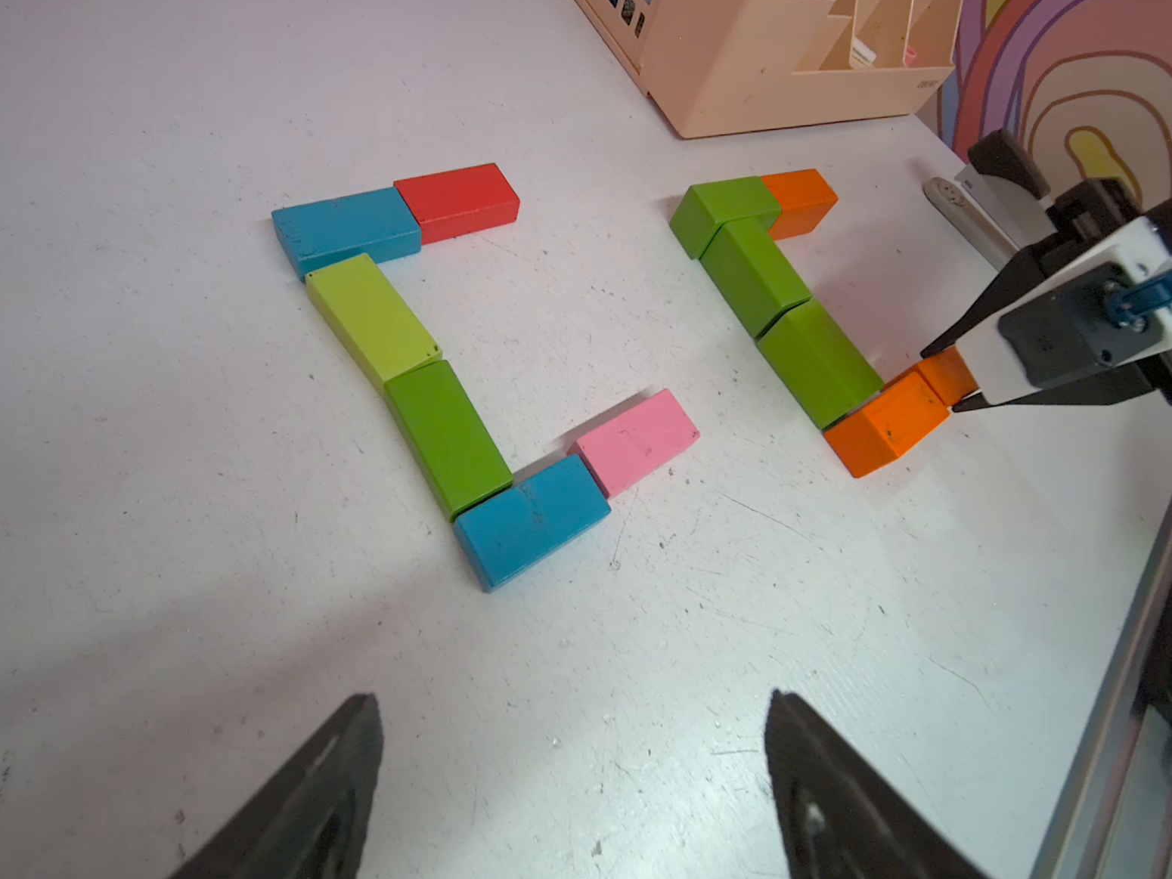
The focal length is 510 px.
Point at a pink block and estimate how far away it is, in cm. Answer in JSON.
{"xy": [640, 439], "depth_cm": 23.5}
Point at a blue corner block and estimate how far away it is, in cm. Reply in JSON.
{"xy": [534, 518], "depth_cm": 20.4}
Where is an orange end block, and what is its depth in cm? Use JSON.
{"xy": [942, 370], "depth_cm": 29.4}
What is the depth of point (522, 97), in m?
0.345
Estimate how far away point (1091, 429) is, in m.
0.376
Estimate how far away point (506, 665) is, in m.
0.193
